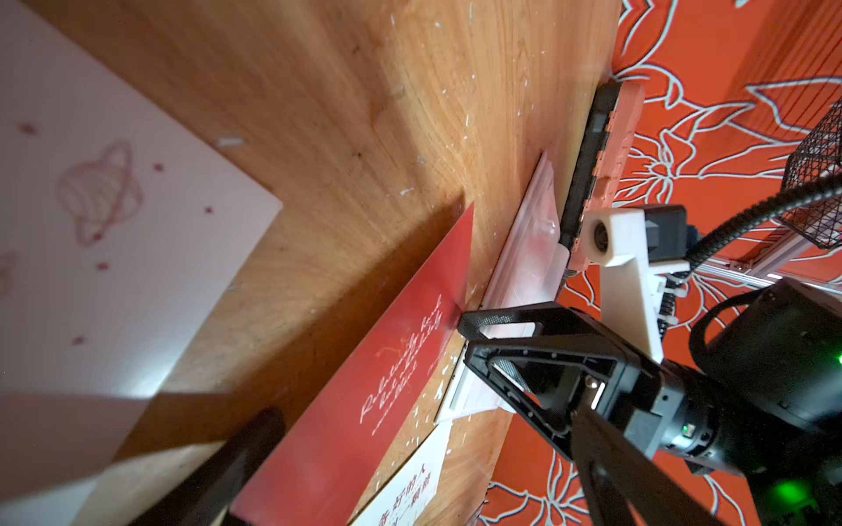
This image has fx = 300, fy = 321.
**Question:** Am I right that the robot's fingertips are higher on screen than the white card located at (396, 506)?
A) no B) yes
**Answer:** B

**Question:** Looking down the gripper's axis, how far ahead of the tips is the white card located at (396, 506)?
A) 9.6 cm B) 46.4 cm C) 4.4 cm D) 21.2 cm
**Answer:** C

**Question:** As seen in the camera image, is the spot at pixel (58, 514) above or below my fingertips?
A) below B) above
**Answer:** A

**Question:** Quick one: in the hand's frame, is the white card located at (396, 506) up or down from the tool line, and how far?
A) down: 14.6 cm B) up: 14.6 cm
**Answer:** A

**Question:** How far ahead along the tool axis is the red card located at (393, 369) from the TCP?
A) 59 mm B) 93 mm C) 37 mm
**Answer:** C

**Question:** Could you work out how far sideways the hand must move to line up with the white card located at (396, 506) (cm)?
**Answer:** Left: 2.0 cm

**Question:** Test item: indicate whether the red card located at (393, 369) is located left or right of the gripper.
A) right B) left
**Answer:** B

